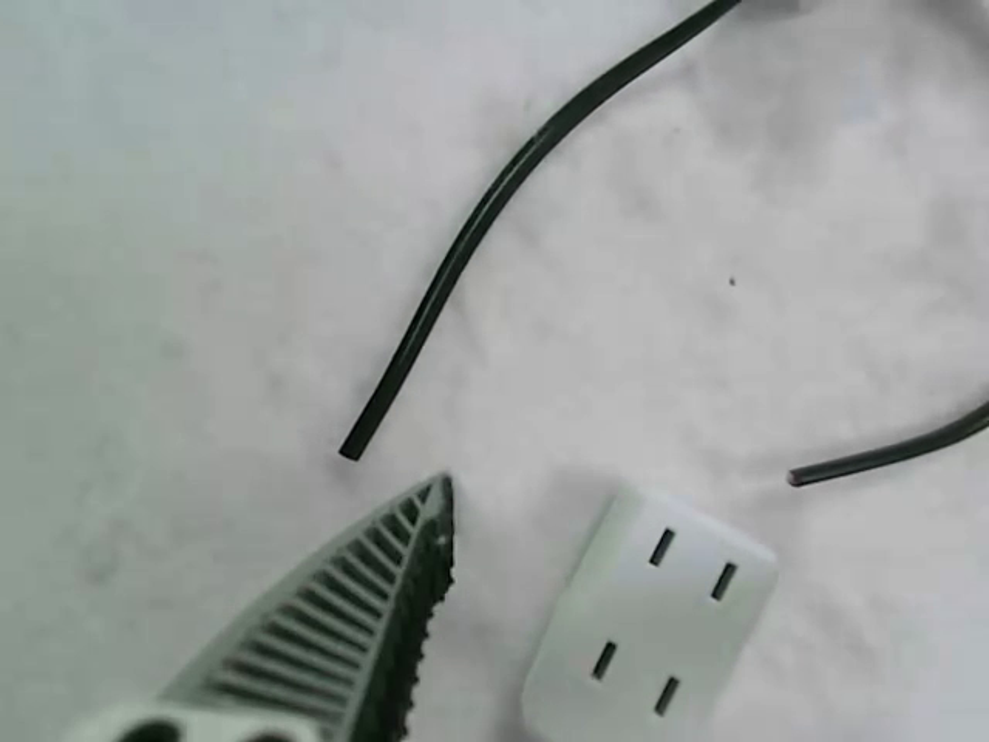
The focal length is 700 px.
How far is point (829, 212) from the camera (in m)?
0.133
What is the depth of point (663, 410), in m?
0.134
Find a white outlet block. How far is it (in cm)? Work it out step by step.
Location: (649, 619)
Edges: (560, 596), (726, 679)
Span in the image = √((726 − 560)² + (679 − 596)²) = 186 px
Actual span ≈ 3.5 cm
Distance = focal length × actual span / span in the image = 700 × 3.5 / 186 = 13.2 cm
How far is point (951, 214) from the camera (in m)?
0.132
